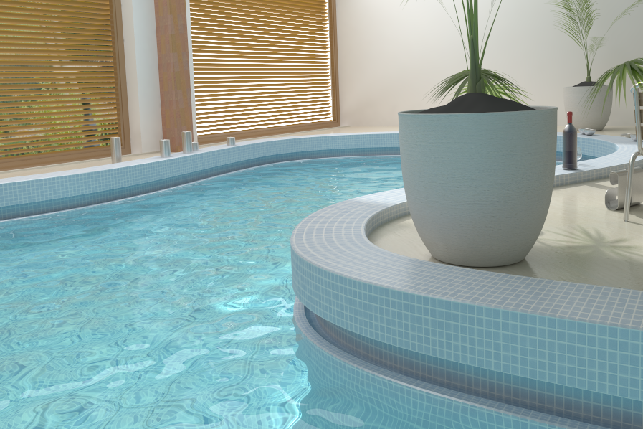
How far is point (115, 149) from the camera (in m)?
7.210
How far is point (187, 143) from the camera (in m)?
7.505
